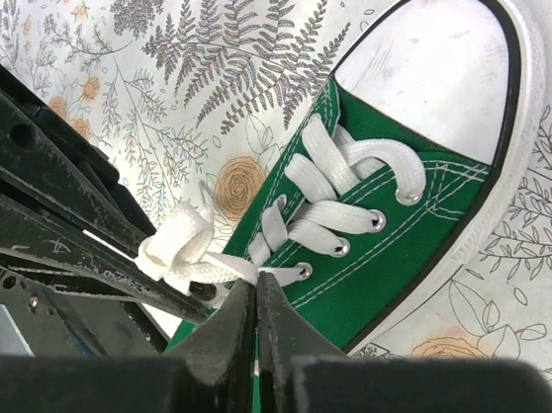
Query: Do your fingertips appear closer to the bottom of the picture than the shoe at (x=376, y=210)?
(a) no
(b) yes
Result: b
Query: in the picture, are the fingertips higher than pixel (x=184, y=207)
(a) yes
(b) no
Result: b
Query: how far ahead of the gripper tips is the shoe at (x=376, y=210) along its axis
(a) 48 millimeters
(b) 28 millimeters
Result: b
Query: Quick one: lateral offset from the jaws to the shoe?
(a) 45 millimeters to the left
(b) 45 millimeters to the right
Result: b
